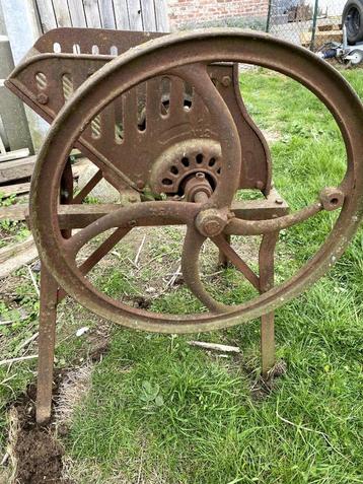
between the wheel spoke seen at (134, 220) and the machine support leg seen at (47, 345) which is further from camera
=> The machine support leg lies farther out.
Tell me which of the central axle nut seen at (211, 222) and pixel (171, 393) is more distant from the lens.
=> Pixel (171, 393) is more distant.
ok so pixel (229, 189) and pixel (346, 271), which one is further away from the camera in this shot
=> I'd go with pixel (346, 271).
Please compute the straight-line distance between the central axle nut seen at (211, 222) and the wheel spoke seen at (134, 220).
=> Close to 0.16 m.
